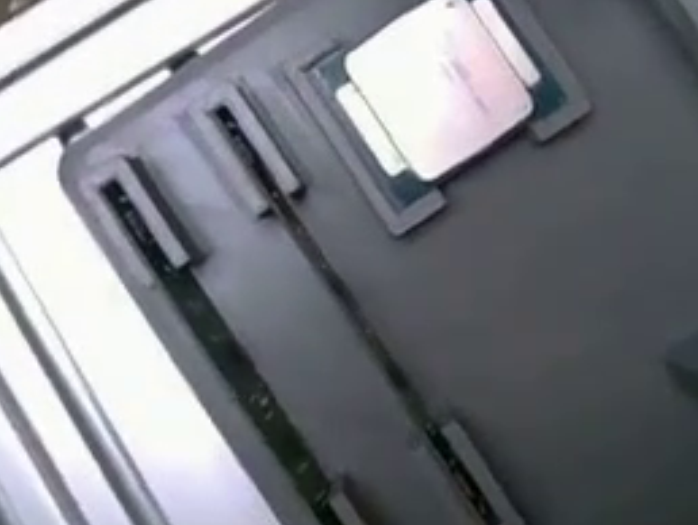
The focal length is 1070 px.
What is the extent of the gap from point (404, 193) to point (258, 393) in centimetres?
7.1

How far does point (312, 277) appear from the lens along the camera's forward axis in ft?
1.00

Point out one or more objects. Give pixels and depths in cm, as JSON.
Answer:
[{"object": "grey tray", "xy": [639, 271], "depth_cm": 30.6}, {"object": "ram", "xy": [239, 380], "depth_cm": 30.7}, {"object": "processor chip", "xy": [445, 87], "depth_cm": 29.2}]

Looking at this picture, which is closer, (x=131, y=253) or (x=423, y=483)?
(x=131, y=253)

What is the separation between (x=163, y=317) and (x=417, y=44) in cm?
10.6

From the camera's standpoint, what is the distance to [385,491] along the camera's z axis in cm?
30.5

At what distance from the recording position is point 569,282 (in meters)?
0.31

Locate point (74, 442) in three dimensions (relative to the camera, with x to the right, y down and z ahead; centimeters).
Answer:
(-8.3, 5.4, 31.4)

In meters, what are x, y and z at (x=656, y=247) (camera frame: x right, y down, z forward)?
(0.084, -0.004, 0.306)

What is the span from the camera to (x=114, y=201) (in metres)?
0.28

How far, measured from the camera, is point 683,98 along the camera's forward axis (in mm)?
305

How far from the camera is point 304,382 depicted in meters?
0.31

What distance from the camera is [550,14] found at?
305mm

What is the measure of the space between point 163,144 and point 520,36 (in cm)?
10.4

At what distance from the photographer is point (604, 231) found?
306mm

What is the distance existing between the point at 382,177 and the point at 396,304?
37 millimetres

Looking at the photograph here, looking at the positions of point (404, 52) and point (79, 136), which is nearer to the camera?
point (404, 52)
